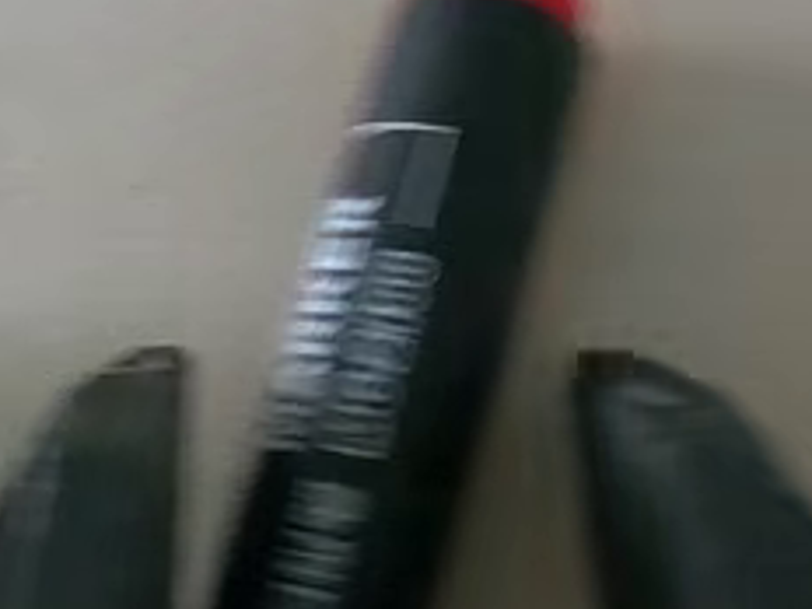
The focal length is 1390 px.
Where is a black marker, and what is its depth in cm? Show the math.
Position in the image: (404, 313)
Edges: (270, 402), (468, 461)
Span in the image = √((468 − 270)² + (461 − 402)²) = 207 px
Real span ≈ 1.9 cm
Distance = focal length × real span / span in the image = 1390 × 1.9 / 207 = 12.8 cm
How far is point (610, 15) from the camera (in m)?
0.14
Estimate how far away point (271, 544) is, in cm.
12.2
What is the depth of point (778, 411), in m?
0.14
